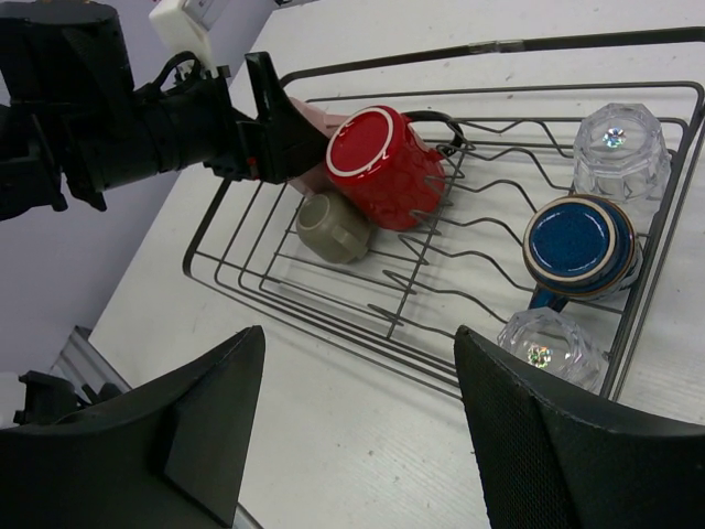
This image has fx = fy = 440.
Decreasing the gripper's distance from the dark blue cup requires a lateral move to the right.
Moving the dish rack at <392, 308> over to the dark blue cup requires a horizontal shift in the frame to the right.
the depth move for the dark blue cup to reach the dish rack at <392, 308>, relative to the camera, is farther
